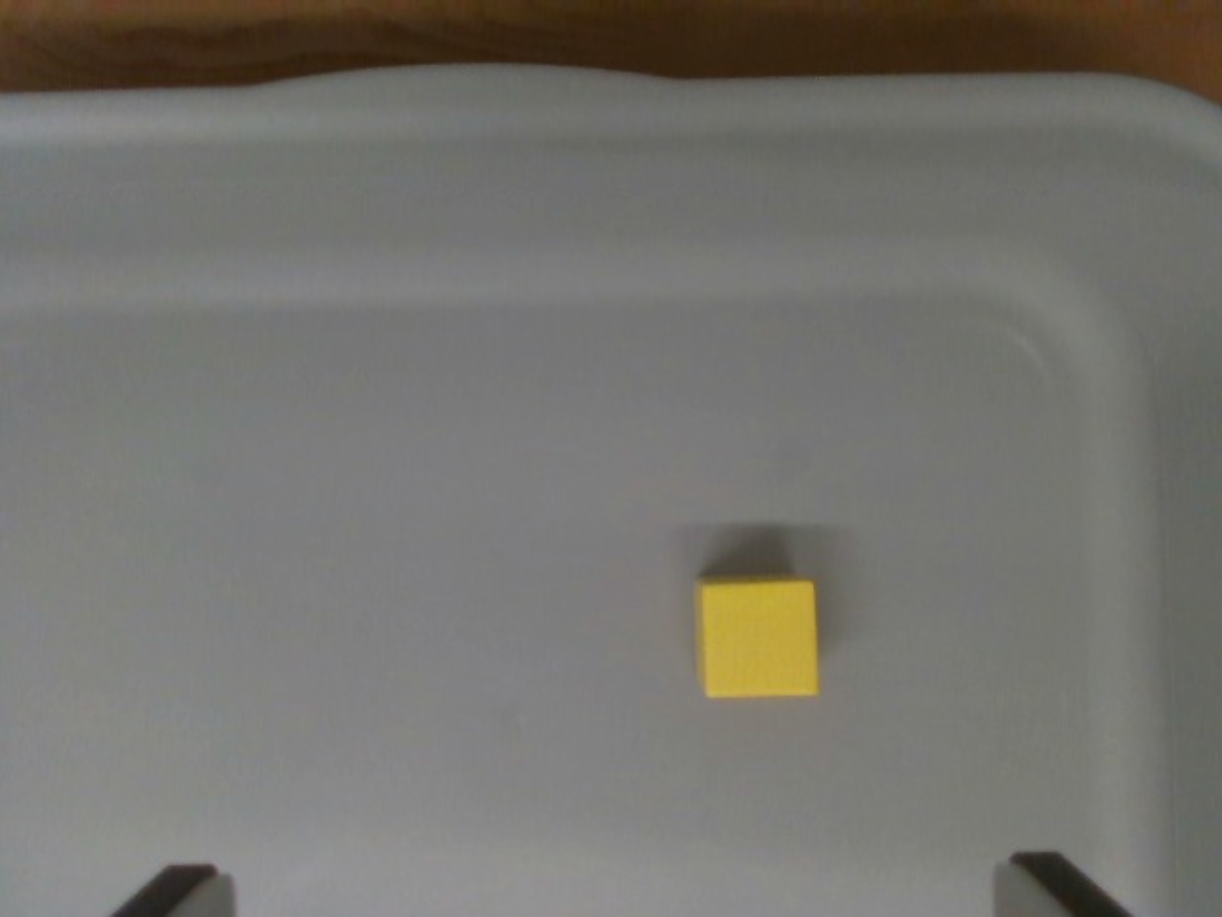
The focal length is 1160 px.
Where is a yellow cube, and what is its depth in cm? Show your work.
Location: (757, 644)
Edges: (697, 639), (815, 635)
Size in the image = √((815 − 697)² + (639 − 635)²) = 118 px
Actual size ≈ 4.6 cm
Depth = focal length × actual size ÷ size in the image = 1160 × 4.6 ÷ 118 = 45.2 cm
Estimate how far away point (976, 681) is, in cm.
49.9
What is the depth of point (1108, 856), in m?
0.497
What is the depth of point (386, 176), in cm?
49.4
